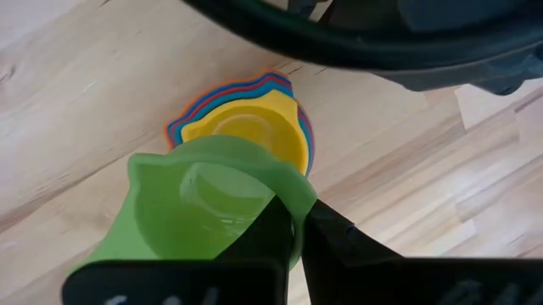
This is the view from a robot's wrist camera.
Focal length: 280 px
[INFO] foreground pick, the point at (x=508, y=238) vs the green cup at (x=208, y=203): The green cup at (x=208, y=203)
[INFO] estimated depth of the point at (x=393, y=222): 10.3 inches
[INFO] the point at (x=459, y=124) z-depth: 9.6 inches
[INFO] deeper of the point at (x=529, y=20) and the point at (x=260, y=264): The point at (x=529, y=20)
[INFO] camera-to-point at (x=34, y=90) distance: 6.9 inches
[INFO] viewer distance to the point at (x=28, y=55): 6.7 inches
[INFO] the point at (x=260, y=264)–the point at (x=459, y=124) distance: 10.8 inches
